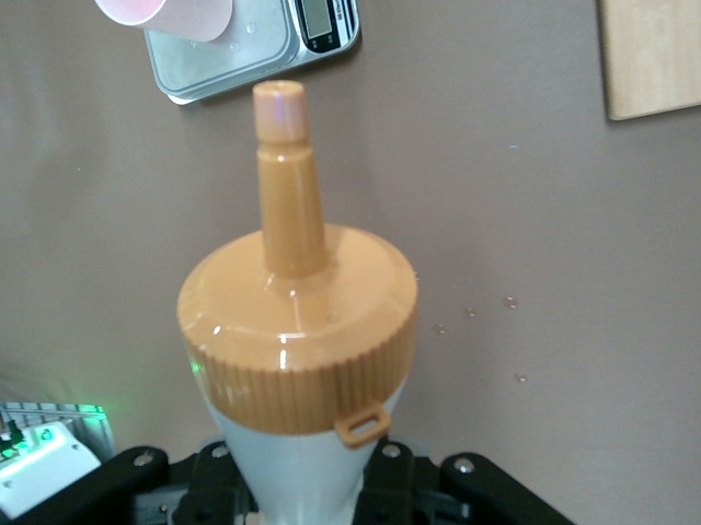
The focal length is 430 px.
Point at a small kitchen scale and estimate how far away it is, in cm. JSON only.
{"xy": [271, 37], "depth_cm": 35.3}
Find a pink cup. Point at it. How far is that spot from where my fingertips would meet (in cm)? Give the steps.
Where the fingertips would meet: at (325, 418), depth ≈ 16.4 cm
Pink cup: at (200, 21), depth ≈ 32.9 cm
Ahead = object depth − fingertip depth = 32.9 − 16.4 = 16.5 cm
Right of the fingertips ≈ -10.8 cm
Down from the fingertips ≈ -25.0 cm
Distance = √(ahead² + right² + down²) = √(16.5² + (-10.8)² + (-25.0)²) = 31.8 cm
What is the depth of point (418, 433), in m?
0.419
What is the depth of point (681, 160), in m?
0.306
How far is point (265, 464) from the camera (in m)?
0.092
